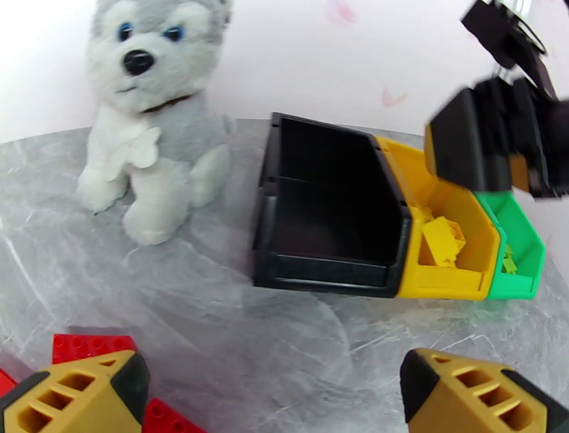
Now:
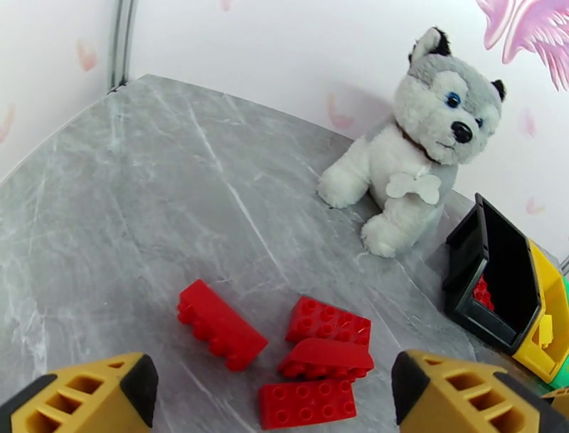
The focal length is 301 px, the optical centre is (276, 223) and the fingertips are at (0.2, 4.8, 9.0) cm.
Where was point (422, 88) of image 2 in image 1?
[97, 42]
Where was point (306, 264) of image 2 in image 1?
[69, 291]
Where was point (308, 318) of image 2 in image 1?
[56, 357]
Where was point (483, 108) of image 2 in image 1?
[168, 15]
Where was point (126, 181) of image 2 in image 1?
out of view
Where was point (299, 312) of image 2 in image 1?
[53, 351]
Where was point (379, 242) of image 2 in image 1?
[140, 231]
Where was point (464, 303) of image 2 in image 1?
[265, 263]
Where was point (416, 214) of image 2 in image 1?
[161, 181]
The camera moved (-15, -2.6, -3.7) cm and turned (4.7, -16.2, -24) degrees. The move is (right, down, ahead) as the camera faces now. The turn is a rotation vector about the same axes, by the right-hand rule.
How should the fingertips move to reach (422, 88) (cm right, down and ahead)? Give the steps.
In image 1: (97, 42)
Lens distortion: too large to triangulate
Depth ≈ 21.9 cm
Right of the camera ≈ 12.9 cm
Down from the camera ≈ -11.8 cm
Offset = (right, down, depth) - fingertips = (12.9, -11.8, 21.9) - (0.2, 4.8, 9.0) = (12.7, -16.6, 12.9) cm
Between the fingers? no
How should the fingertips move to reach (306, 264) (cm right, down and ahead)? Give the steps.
In image 1: (69, 291)
Lens distortion: too large to triangulate
Depth ≈ 27.3 cm
Right of the camera = (x - centre x) * depth / focal length = (306 - 276) * 27.3 / 301 = 2.7 cm
Down from the camera = (y - centre y) * depth / focal length = (264 - 223) * 27.3 / 301 = 3.7 cm
Offset = (right, down, depth) - fingertips = (2.7, 3.7, 27.3) - (0.2, 4.8, 9.0) = (2.5, -1.1, 18.3) cm
Between the fingers? no
